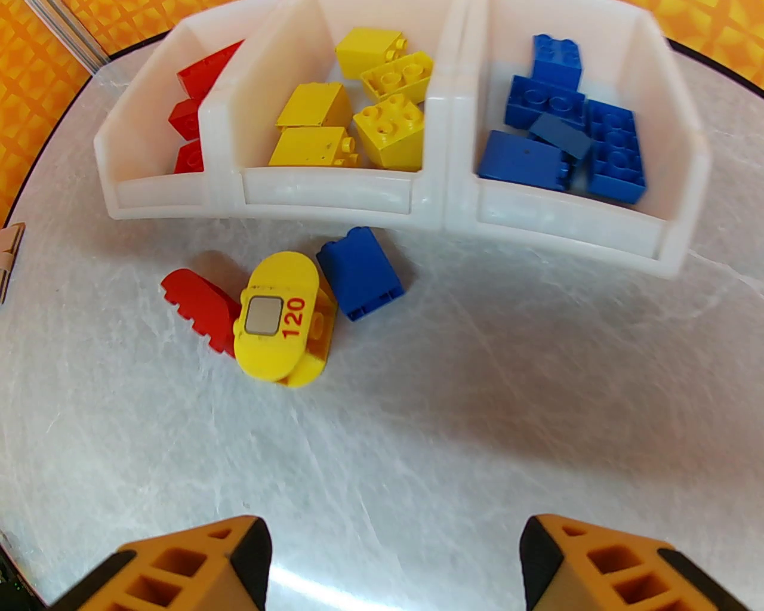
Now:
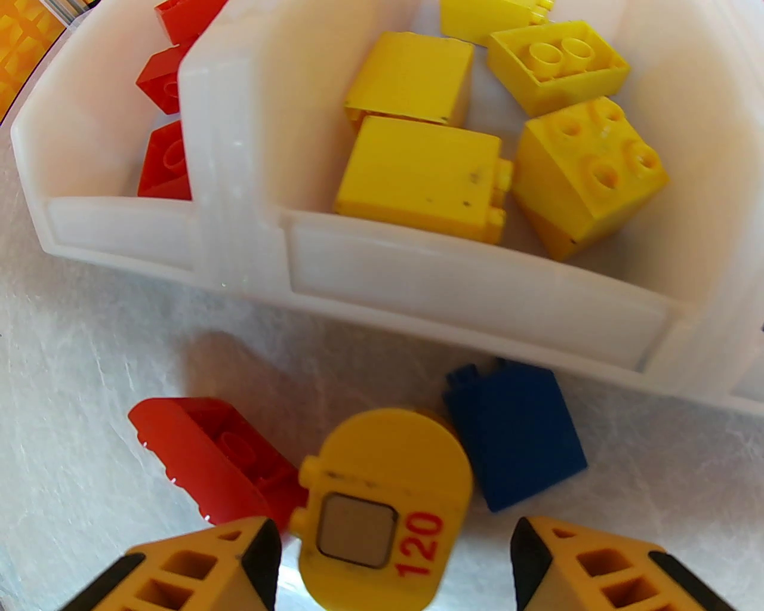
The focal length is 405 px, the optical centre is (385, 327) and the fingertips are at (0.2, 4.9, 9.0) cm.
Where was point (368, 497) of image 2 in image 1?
[270, 295]
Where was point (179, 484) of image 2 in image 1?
[185, 317]
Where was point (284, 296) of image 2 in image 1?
[242, 208]
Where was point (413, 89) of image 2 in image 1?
[307, 112]
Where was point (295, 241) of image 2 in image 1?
[246, 180]
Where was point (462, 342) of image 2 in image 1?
[323, 215]
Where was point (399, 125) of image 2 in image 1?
[299, 130]
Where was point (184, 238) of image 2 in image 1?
[197, 190]
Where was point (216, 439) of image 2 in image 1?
[208, 285]
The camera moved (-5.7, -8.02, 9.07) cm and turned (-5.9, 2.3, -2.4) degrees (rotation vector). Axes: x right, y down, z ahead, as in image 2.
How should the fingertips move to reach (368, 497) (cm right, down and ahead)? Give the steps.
Match in image 1: (270, 295)
Lens distortion: small
Corrected for the turn = (270, 295) rotated by (5.9, -2.3, 2.4) degrees = (253, 247)
Shift in y = 247 - 497 = -250 px
Pixels from centre = 247 - 327 = -80 px
Depth = (focal length × move down - pixels from centre × move ahead) / shift = (405 × (-8.02) - (-80) × 9.07) / (-250) = (-3248.1 - (-725.6)) / (-250) = -2522.5 / (-250) = 10.1 cm
Right of the camera ≈ -0.5 cm
Down from the camera ≈ 4.6 cm
Offset = (right, down, depth) - fingertips = (-0.5, 4.6, 10.1) - (0.2, 4.9, 9.0) = (-0.7, -0.3, 1.1) cm
Is that point where the fingertips would close? maybe
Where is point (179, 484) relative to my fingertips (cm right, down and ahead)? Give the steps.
Match in image 1: (185, 317)
Lens distortion: too large to triangulate
Depth ≈ 9.8 cm
Right of the camera ≈ -6.0 cm
Down from the camera ≈ 4.6 cm
Offset = (right, down, depth) - fingertips = (-6.0, 4.6, 9.8) - (0.2, 4.9, 9.0) = (-6.2, -0.3, 0.8) cm
Is that point where the fingertips would close? no
